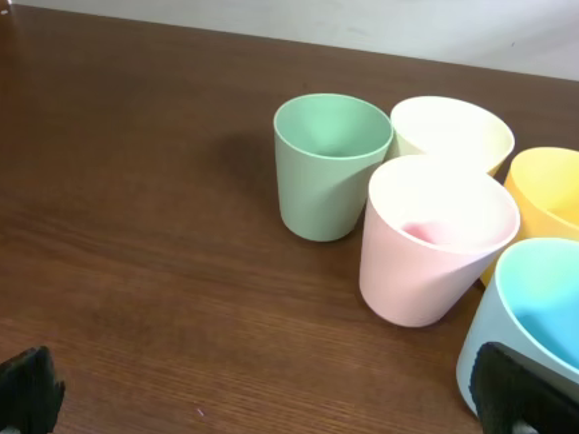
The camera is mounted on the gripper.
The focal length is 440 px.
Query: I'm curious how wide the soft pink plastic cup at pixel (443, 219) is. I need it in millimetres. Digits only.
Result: 98
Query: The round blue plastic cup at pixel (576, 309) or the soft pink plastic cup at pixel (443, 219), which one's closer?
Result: round blue plastic cup
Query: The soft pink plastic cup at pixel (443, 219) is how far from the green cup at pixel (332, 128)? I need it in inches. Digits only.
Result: 3.9
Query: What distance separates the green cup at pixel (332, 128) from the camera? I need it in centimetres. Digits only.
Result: 31.2
